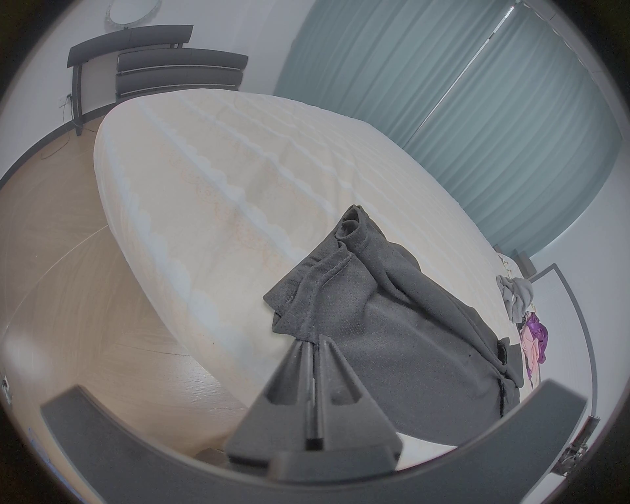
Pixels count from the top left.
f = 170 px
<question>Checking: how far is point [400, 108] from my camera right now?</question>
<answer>~107.9 centimetres</answer>
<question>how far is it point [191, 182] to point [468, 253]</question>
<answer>~62.0 centimetres</answer>
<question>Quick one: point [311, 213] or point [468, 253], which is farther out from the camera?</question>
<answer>Point [468, 253]</answer>
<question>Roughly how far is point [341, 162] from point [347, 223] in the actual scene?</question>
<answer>~18.6 centimetres</answer>
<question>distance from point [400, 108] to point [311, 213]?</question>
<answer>~166.8 centimetres</answer>
